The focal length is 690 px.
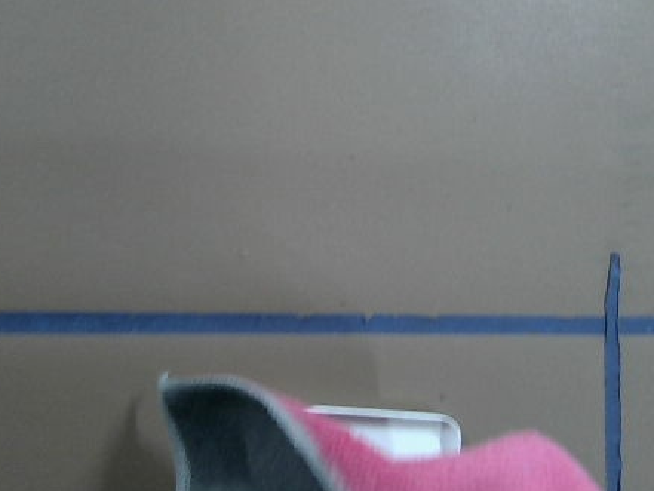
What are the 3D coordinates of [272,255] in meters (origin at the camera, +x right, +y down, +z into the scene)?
(-0.026, 0.005, 0.329)

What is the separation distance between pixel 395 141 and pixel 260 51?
0.258ft

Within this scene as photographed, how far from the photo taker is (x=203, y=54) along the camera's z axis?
1.084 feet

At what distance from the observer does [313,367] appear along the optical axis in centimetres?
32.9

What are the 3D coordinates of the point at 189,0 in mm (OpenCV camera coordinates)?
(-65, -116, 331)

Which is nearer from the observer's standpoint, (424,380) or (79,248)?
(79,248)

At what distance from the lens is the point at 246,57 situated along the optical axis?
334mm

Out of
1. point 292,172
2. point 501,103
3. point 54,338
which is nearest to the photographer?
point 54,338

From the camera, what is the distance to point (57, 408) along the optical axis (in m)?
0.308

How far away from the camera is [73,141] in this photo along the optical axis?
317mm

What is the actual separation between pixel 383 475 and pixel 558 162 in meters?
0.206

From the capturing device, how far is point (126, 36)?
0.325 metres

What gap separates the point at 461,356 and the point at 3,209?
22.4cm

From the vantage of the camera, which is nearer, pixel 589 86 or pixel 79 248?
pixel 79 248

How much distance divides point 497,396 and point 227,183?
0.170m

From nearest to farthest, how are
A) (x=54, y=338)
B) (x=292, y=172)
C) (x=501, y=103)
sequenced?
(x=54, y=338), (x=292, y=172), (x=501, y=103)

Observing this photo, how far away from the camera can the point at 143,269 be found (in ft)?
1.045

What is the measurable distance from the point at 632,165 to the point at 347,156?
0.158 metres

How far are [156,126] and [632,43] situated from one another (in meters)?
0.257

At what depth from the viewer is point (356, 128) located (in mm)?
341

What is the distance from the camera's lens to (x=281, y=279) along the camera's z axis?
0.329 meters

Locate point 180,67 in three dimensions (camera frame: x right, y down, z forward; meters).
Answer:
(-0.069, -0.084, 0.328)
